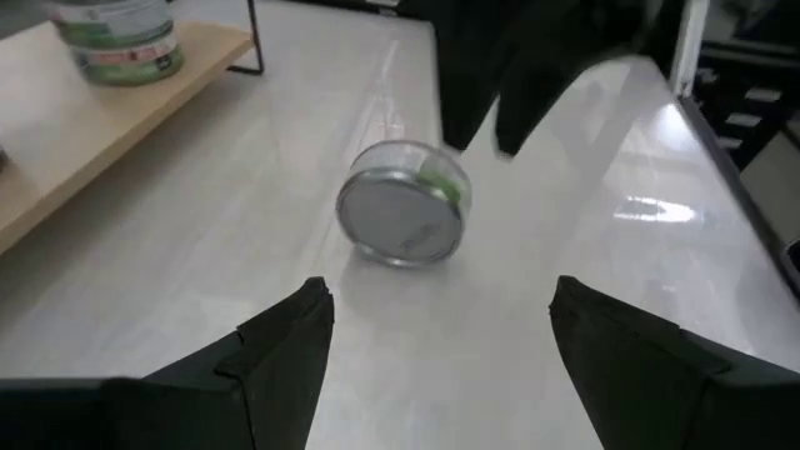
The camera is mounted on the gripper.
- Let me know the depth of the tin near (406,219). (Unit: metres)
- That's 0.255 metres.
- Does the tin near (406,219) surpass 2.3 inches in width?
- yes
